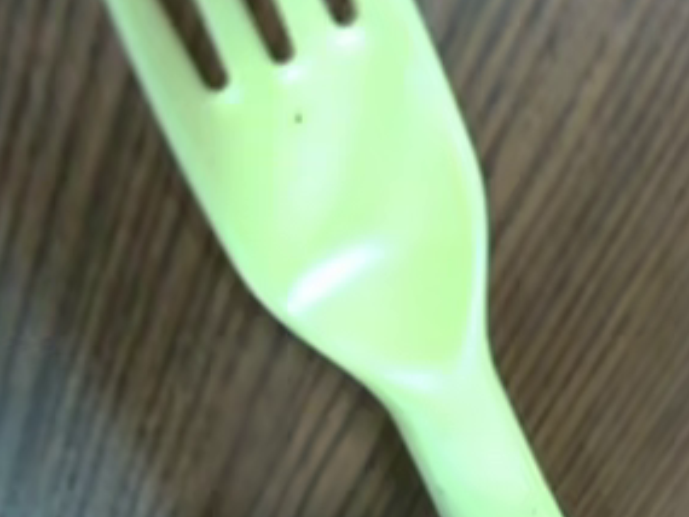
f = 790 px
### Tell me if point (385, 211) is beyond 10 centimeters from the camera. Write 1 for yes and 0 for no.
0

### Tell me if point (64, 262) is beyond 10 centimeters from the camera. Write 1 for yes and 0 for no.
0

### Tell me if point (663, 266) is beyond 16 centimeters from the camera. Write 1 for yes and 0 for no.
0

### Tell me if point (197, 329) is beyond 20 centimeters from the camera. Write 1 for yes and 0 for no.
0

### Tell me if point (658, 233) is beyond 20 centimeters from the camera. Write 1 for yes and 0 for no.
0

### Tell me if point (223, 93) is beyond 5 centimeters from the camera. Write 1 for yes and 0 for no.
1

